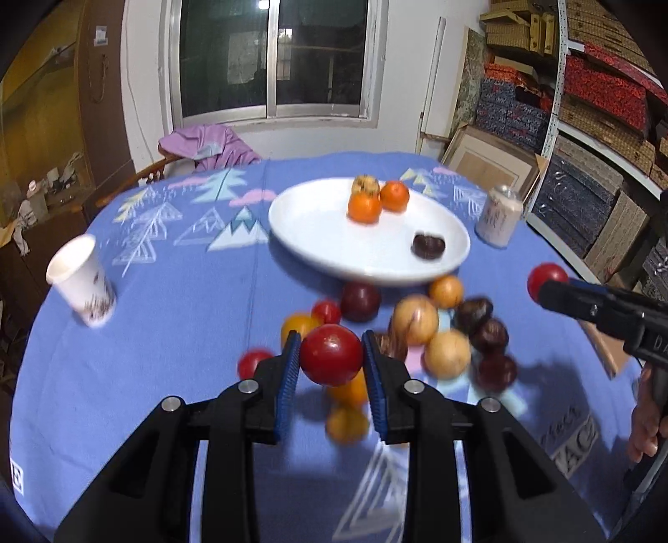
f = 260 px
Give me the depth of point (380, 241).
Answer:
321 mm
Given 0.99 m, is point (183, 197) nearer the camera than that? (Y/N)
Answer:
Y
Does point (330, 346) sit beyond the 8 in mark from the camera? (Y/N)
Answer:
N
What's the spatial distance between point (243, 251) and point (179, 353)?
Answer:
151 mm
